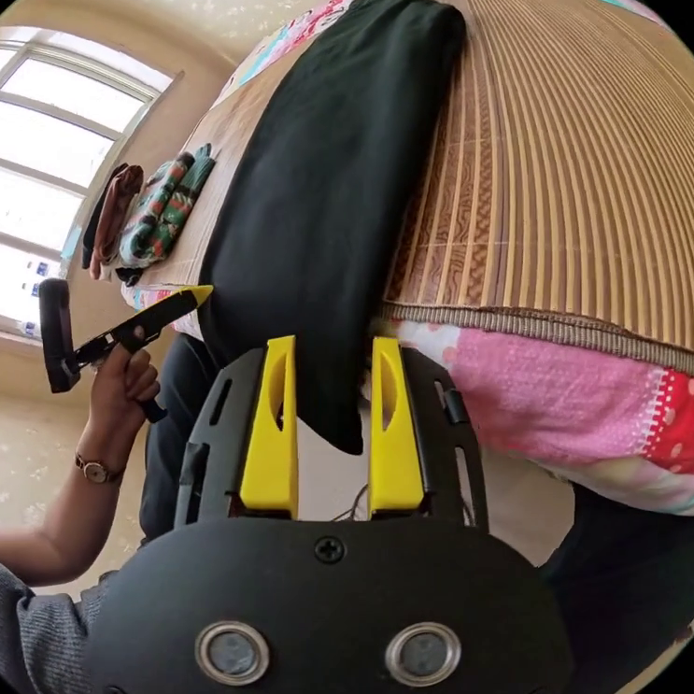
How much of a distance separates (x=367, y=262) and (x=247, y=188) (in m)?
0.244

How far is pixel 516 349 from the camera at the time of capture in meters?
0.120

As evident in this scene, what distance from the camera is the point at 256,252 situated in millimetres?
253

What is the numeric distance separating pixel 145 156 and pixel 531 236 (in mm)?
1801

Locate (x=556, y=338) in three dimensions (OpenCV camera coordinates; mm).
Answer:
(105, -4, 107)

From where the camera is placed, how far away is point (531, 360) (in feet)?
0.378

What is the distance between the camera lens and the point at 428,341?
15.1 centimetres

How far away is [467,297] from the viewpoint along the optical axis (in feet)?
0.451

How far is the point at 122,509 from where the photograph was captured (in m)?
0.582

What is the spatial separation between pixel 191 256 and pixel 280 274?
27.3cm

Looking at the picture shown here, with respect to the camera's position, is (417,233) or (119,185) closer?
(417,233)

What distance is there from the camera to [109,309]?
1046 mm

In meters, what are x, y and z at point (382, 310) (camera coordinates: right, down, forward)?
(0.024, -0.024, 0.173)

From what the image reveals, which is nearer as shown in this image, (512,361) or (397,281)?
(512,361)

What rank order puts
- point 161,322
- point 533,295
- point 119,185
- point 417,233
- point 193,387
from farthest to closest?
point 119,185, point 193,387, point 161,322, point 417,233, point 533,295

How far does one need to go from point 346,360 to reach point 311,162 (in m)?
0.208

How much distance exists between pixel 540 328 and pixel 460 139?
0.161 metres

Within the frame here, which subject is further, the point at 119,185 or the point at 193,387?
the point at 119,185

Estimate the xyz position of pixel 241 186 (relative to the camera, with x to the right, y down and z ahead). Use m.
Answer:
(-0.144, -0.224, 0.306)

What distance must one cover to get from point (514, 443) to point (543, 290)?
0.086m

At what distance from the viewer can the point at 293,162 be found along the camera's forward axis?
0.247 metres

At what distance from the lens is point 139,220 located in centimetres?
43.5

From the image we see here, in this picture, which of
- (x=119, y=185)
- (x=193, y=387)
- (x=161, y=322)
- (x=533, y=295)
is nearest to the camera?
(x=533, y=295)
